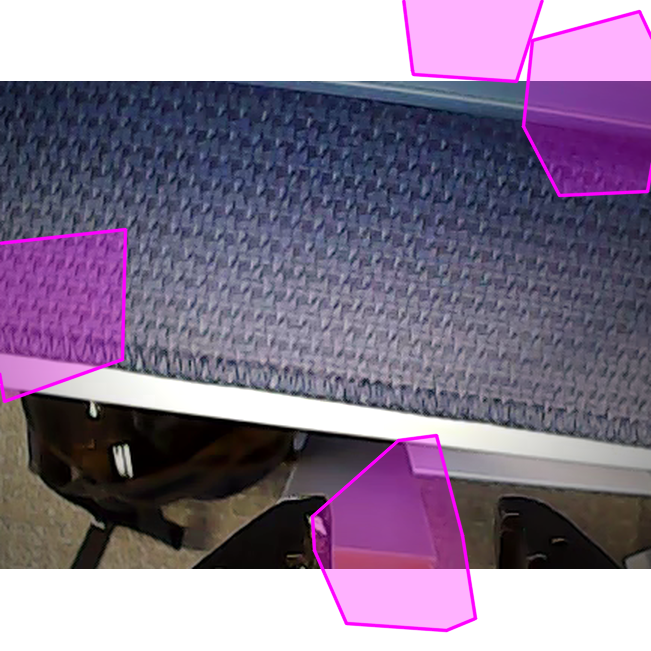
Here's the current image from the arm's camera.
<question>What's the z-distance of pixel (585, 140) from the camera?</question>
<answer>about 263 millimeters</answer>
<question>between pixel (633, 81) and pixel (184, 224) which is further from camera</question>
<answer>pixel (184, 224)</answer>
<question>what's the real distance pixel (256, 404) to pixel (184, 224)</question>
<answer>about 55 millimeters</answer>
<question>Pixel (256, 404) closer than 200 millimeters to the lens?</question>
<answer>no</answer>
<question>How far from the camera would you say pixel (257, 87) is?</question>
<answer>about 265 millimeters</answer>
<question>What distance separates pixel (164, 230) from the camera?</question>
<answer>about 271 millimeters</answer>
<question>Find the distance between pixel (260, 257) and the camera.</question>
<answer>about 271 millimeters</answer>
